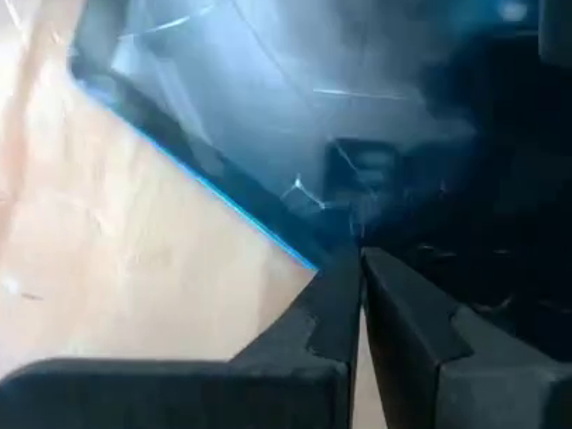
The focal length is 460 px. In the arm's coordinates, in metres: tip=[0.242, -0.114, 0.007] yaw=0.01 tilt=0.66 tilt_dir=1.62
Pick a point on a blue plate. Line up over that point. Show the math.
Blue plate: at (316, 235)
Spot straight below the gripper: (354, 279)
Error right in the picture ≈ -0.011 m
Error up in the picture ≈ 0.012 m
Picture right, in the arm's axes = (cos(yaw), sin(yaw)) = (cos(0.01), sin(0.01)) = (1.000, 0.010)
Picture up, in the arm's axes = (-sin(yaw), cos(yaw)) = (-0.010, 1.000)
Move = error right × picture right + error up × picture up = -0.011 × (1.000, 0.010) + 0.012 × (-0.010, 1.000) = (-0.011, 0.012) m
Target = tip + move = (0.242, -0.114) + (-0.011, 0.012) = (0.231, -0.102) m
Length of the move = √((-0.011)² + 0.012²) = 0.016 m
Already lined up (within 0.02 m)? 0.016 < 0.02, so yes
